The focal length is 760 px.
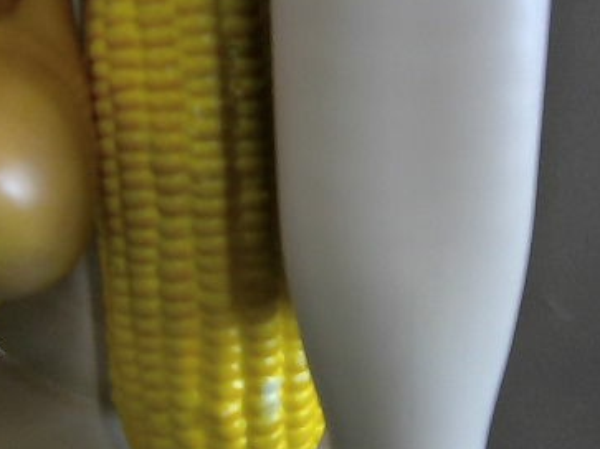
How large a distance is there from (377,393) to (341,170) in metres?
0.031

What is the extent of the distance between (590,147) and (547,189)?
1.5 centimetres

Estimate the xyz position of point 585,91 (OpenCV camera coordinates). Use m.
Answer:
(0.070, -0.033, 0.184)

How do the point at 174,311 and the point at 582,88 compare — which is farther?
the point at 582,88

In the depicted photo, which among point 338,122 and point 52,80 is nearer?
point 338,122

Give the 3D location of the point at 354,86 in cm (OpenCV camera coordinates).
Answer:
(0.7, -1.8, 9.7)

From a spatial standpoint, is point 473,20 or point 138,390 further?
point 138,390

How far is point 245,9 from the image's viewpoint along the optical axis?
13.2 cm

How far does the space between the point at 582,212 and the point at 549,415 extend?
5.9cm

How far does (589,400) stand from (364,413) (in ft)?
0.417

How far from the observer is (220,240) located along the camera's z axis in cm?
14.3

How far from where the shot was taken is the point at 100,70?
0.470 ft

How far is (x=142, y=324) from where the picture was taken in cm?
15.4

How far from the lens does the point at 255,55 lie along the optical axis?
134 mm

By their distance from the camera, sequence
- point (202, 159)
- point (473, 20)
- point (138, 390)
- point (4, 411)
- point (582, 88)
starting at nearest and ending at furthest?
point (473, 20), point (202, 159), point (138, 390), point (582, 88), point (4, 411)

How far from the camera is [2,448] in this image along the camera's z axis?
0.203 metres

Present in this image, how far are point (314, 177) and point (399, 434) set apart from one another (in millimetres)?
37

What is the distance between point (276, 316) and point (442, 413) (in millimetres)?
51

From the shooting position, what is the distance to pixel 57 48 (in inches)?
5.82

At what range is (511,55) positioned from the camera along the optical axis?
0.313 feet

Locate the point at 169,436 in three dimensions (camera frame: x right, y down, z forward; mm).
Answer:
(-27, 43, 159)

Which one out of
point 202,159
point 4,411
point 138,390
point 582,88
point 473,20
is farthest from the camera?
point 4,411

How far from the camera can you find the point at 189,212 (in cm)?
14.2
